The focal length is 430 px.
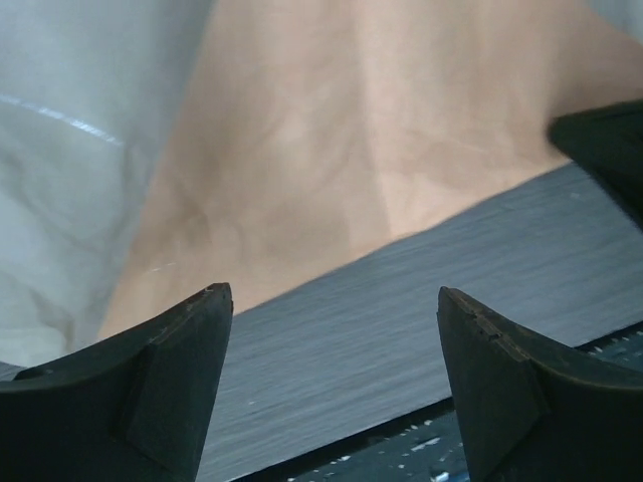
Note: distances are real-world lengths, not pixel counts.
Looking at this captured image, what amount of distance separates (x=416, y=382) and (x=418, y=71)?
16.6 centimetres

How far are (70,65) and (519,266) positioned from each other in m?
0.23

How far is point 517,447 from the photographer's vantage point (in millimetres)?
83

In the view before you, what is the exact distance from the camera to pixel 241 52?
161 millimetres

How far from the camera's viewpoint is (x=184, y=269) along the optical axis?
185mm

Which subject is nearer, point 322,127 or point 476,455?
point 476,455

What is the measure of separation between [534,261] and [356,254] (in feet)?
0.36

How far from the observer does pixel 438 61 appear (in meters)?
0.18

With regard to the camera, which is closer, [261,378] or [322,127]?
[322,127]

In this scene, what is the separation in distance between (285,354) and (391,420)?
8.6 cm

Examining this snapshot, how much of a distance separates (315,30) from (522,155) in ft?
0.38

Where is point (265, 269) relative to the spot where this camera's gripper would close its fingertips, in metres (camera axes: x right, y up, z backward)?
(-0.028, 0.006, -0.046)

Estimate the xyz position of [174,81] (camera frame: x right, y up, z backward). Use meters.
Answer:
(-0.053, 0.057, -0.158)

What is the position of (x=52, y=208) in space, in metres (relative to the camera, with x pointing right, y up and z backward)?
(-0.099, 0.012, -0.164)

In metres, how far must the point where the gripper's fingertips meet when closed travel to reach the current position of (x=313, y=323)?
0.07

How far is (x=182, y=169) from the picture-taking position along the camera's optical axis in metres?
0.17

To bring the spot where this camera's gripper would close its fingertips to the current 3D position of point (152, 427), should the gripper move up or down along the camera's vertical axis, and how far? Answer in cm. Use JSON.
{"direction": "down", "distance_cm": 1.9}

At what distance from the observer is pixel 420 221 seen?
0.675 feet

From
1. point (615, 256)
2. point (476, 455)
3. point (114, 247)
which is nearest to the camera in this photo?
point (476, 455)

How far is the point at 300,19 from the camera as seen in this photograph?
6.38 inches

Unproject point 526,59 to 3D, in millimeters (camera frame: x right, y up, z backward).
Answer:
(93, 82, -190)

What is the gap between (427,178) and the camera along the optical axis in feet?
0.65

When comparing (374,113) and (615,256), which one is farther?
(615,256)

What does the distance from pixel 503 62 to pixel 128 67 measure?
0.503ft

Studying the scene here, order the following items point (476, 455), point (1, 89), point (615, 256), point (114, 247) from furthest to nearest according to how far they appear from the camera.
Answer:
point (615, 256) → point (114, 247) → point (1, 89) → point (476, 455)

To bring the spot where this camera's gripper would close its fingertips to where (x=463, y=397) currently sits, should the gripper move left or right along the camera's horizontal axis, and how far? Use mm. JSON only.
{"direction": "right", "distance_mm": 36}

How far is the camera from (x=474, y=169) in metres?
0.20
